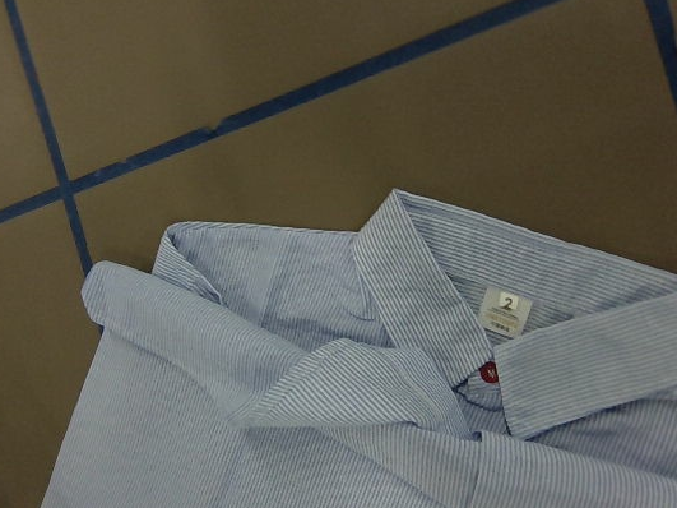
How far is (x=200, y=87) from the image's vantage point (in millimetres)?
384

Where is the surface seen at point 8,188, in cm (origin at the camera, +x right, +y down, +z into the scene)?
(-25.0, -5.0, 44.4)

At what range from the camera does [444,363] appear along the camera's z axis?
34.1cm

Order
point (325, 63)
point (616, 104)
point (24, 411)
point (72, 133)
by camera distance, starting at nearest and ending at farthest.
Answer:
point (616, 104) < point (325, 63) < point (72, 133) < point (24, 411)

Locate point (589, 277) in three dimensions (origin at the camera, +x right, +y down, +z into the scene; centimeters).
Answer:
(13.2, 1.2, 31.2)

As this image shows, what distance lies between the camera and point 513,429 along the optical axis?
32.3cm

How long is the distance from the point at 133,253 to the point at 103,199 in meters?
0.044

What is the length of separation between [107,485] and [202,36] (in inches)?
12.56

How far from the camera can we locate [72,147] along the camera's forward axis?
421mm

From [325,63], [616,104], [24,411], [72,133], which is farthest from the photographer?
[24,411]

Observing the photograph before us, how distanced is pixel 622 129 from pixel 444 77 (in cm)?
9.9

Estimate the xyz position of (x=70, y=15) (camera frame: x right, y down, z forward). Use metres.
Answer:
(-0.188, -0.167, 0.413)

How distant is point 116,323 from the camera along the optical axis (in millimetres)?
409

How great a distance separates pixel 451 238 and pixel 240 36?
184 mm

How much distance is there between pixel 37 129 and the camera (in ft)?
1.410

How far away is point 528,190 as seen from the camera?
0.327 metres

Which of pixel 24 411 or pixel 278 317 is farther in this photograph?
pixel 24 411

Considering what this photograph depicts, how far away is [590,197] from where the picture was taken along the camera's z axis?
12.52 inches

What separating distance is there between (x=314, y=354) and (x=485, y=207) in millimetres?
129

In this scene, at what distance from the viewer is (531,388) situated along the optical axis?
1.045ft

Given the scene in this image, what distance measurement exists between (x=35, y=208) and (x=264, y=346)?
0.702 feet

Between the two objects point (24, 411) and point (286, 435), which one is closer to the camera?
point (286, 435)
